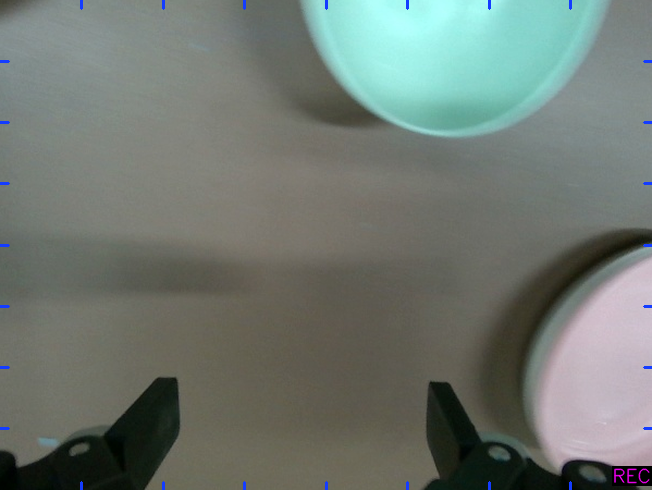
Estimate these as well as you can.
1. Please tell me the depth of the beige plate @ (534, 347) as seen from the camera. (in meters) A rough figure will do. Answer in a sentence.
Relative to the camera, the beige plate @ (534, 347) sits at a depth of 0.29 m.
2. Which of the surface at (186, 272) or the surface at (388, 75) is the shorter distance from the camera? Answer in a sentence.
Comparing the surface at (186, 272) with the surface at (388, 75), the nearer to the camera is the surface at (388, 75).
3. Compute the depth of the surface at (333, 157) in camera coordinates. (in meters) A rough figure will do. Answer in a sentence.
The distance between the lens and the surface at (333, 157) is 0.25 m.
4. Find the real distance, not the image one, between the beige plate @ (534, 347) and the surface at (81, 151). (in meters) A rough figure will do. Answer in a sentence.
A straight line from the beige plate @ (534, 347) to the surface at (81, 151) would be 0.31 m long.
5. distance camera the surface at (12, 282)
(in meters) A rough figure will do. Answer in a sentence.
The camera is separated from the surface at (12, 282) by 0.24 m.
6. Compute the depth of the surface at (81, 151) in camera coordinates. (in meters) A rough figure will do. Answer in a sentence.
Along the camera's viewing axis, the surface at (81, 151) is 0.22 m out.
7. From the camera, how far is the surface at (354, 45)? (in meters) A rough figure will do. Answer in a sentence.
From the viewpoint of this photo, the surface at (354, 45) is 0.21 m away.
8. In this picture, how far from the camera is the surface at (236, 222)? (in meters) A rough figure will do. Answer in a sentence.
The distance from the camera to the surface at (236, 222) is 0.25 m.
